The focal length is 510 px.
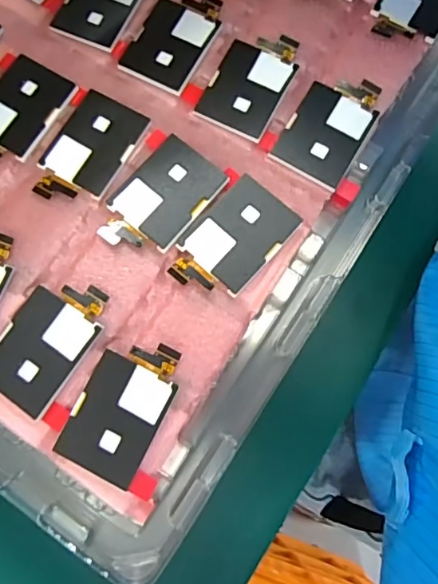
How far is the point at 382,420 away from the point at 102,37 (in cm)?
31.4

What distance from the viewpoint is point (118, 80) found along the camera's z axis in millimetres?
250

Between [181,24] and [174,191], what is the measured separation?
0.091 meters

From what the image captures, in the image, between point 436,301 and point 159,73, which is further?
point 436,301

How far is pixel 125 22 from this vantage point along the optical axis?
0.253 m

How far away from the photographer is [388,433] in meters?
0.383

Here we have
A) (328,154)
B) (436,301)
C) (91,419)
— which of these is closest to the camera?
(91,419)

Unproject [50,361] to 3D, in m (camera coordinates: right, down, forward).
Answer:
(-0.072, 0.029, 0.213)

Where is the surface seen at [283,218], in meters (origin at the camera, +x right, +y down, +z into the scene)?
(0.028, -0.034, 0.233)

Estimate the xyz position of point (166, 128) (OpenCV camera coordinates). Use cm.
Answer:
(-2.7, -8.2, 25.0)

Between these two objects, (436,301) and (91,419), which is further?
(436,301)

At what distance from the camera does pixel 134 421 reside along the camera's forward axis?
0.692 ft

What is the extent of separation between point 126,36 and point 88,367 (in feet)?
0.554

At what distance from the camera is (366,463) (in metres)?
0.405

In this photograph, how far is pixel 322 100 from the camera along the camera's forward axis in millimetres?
249

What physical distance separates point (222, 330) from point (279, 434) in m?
0.110

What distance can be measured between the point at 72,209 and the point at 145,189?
0.118ft

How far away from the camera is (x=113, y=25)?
249 millimetres

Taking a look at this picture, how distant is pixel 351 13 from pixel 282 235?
13.3 cm

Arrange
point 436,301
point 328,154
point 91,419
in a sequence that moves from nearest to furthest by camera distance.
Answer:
point 91,419 → point 328,154 → point 436,301

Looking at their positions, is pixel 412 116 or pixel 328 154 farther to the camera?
pixel 412 116

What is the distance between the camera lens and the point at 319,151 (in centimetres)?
24.3

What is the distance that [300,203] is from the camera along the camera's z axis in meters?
0.247
